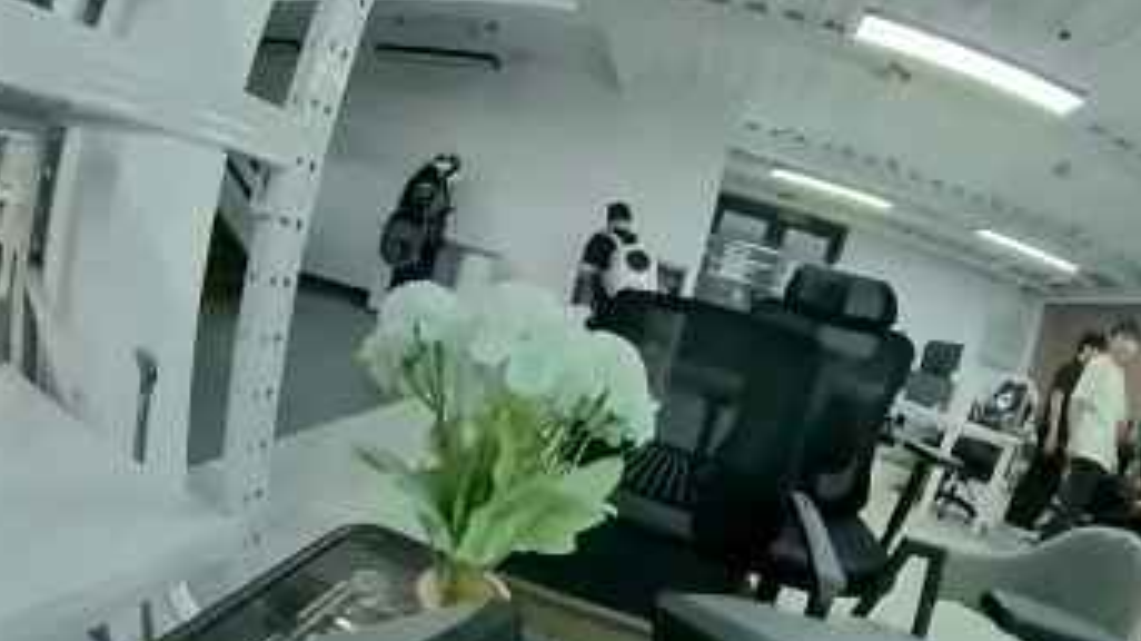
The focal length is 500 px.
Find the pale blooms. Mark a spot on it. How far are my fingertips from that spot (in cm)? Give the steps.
Where the fingertips would meet: pixel (609, 593), depth ≈ 11.0 cm
Pale blooms: pixel (508, 372), depth ≈ 20.3 cm
Forward = object depth - fingertip depth = 20.3 - 11.0 = 9.3 cm
Right of the fingertips ≈ -3.5 cm
Down from the fingertips ≈ -4.9 cm
Straight-line distance = √(forward² + right² + down²) = √(9.3² + (-3.5)² + (-4.9)²) = 11.1 cm
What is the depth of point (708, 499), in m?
1.03
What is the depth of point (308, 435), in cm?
149.8
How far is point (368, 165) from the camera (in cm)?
398.2
